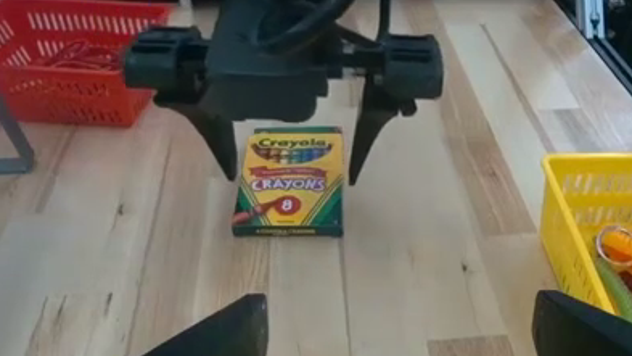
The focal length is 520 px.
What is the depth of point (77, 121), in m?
0.414
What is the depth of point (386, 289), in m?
0.314
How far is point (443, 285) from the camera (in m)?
0.317
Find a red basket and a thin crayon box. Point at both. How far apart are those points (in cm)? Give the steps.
Red basket: at (26, 28), depth ≈ 46.1 cm
Thin crayon box: at (290, 184), depth ≈ 36.2 cm
Difference across the image ≈ 29.1 cm
Depth difference = 46.1 - 36.2 = 9.9 cm
Straight-line distance = √(difference across the image² + depth difference²) = √(29.1² + 9.9²) = 30.7 cm
